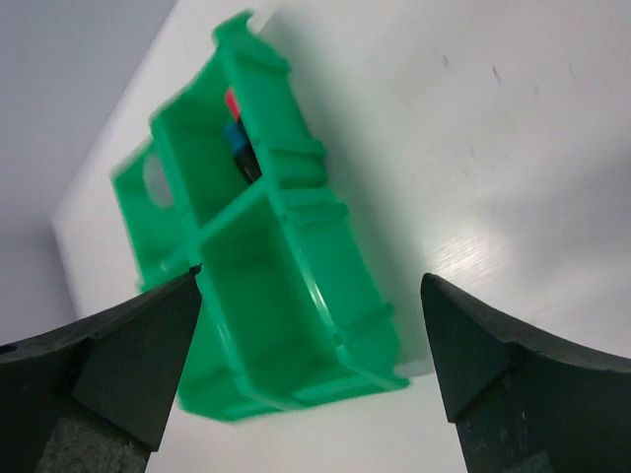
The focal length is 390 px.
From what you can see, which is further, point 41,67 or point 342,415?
point 41,67

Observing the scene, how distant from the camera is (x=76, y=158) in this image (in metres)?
0.658

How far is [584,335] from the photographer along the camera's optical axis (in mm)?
231

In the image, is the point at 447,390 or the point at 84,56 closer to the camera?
the point at 447,390

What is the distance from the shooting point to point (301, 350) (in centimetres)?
36.2

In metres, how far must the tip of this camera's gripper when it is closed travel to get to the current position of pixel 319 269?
0.119

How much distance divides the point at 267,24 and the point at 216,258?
9.23 inches

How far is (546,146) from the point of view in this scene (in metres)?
0.236

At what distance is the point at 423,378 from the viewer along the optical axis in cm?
30.1

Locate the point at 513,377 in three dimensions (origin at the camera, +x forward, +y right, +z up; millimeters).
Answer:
(77, 38, -29)

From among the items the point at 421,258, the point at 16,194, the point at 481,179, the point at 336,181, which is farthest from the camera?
the point at 16,194

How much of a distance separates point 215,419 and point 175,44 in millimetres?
446

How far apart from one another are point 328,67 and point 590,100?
200 mm

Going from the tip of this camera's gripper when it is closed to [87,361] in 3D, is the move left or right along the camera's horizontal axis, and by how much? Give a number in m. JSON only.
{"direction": "left", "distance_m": 0.043}

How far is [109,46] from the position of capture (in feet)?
1.626

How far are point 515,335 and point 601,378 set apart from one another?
3.5 centimetres

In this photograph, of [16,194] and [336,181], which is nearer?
[336,181]

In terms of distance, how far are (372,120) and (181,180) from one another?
18.2 cm

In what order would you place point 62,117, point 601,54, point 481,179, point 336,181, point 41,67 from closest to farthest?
1. point 601,54
2. point 481,179
3. point 336,181
4. point 41,67
5. point 62,117

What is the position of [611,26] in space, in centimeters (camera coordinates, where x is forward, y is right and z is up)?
(21.2, 15.9, 11.5)

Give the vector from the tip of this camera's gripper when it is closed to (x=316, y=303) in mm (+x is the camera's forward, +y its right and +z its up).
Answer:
(107, 1, -27)

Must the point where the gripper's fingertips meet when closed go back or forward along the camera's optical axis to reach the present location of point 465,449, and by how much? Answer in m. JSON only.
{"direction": "back", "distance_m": 0.046}

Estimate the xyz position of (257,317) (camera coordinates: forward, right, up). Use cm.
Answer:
(34.6, -5.9, -7.5)

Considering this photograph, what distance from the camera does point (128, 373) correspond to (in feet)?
0.316

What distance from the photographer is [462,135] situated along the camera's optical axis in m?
0.267

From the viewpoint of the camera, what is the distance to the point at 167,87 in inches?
19.82

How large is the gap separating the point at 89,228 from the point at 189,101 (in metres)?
0.441
